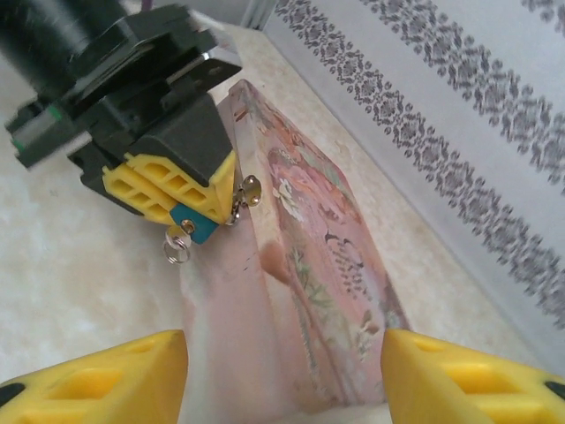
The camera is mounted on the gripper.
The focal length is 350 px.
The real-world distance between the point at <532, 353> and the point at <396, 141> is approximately 0.405 metres.
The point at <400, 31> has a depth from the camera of 0.610 metres.
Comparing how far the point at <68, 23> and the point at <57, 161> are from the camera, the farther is the point at <57, 161>.
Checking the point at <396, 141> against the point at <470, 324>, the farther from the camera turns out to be the point at <396, 141>.
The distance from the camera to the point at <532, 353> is 0.518 metres.
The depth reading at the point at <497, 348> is 0.476 metres.
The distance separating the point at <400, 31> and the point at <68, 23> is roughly 0.613 metres.
